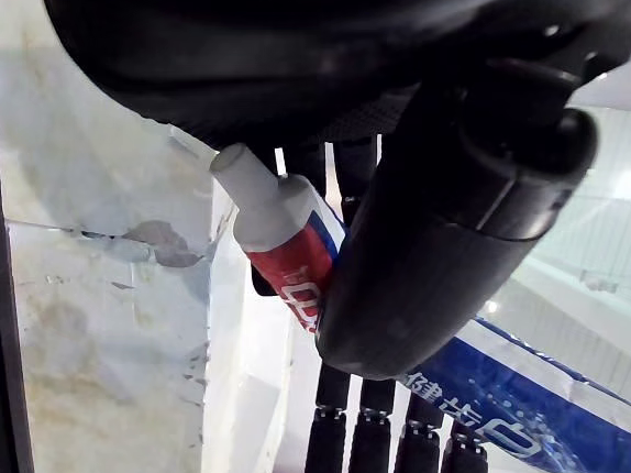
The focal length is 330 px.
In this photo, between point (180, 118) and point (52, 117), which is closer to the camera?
point (180, 118)

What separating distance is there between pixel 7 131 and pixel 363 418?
11.29 inches

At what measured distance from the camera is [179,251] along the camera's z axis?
0.234m

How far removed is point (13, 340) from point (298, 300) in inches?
11.29

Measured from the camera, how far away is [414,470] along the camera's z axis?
12.8 cm

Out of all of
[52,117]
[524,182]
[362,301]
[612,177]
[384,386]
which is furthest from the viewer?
[612,177]

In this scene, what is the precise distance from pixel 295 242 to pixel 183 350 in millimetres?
205

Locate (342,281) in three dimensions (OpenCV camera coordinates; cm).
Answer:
(0.6, 0.9, 6.7)

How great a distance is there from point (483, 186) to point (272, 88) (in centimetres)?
3.5

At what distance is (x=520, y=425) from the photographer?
8.9 cm

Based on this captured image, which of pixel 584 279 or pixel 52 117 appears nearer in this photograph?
pixel 52 117

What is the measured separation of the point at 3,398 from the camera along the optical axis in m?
0.274

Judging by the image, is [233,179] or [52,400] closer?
[233,179]

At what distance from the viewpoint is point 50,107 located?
0.229 m

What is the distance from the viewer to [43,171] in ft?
0.771

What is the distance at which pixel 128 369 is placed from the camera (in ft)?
0.818

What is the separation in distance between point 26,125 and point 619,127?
2.970ft

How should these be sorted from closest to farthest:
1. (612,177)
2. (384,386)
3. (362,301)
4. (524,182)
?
(524,182), (362,301), (384,386), (612,177)

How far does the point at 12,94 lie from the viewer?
0.758 feet

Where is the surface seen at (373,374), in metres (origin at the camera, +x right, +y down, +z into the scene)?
(0.013, 0.031, 0.073)

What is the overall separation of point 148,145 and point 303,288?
0.621 ft

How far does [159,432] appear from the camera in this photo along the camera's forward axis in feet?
0.832

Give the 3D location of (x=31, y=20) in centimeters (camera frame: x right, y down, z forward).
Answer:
(-17.9, -13.6, 22.3)
